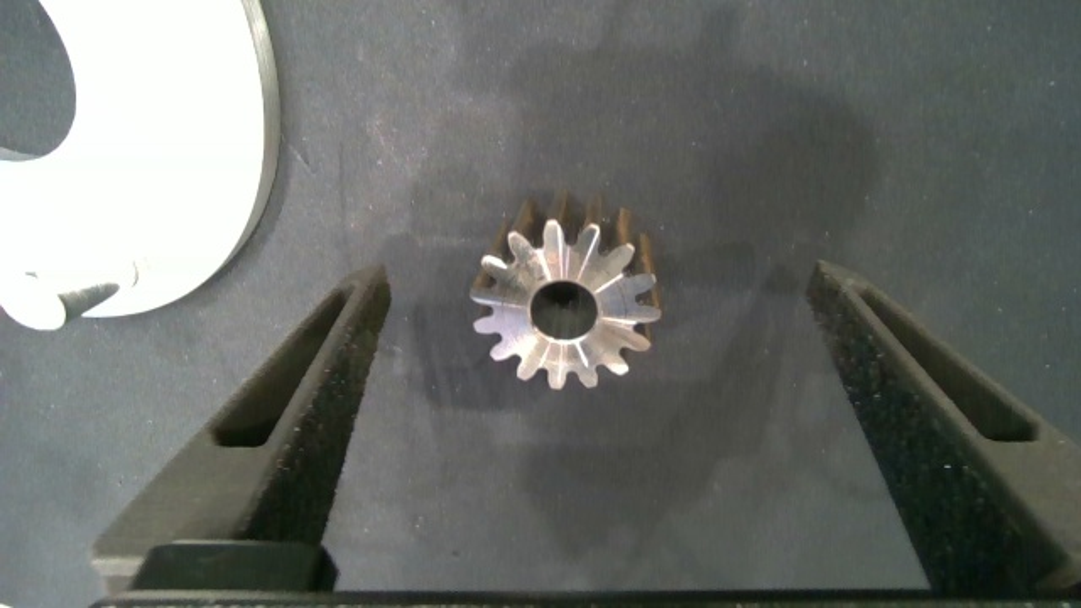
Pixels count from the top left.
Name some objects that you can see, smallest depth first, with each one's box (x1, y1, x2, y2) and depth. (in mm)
1. metal gear: [470, 194, 660, 390], 127 mm
2. white ring-shaped part: [0, 0, 280, 318], 134 mm

